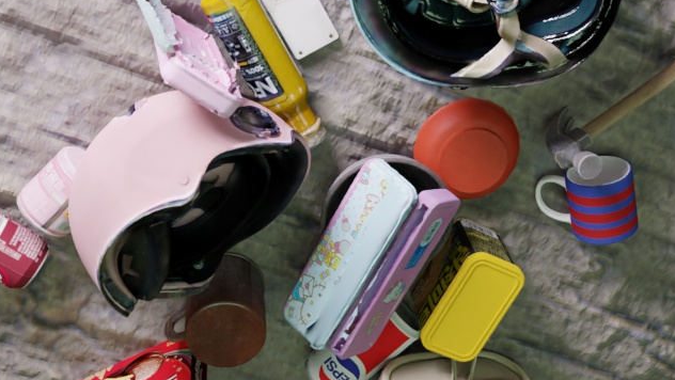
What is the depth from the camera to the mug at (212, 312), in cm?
109.1
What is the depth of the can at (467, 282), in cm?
112.4
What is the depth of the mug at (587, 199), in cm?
112.1
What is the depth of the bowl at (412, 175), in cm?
108.2
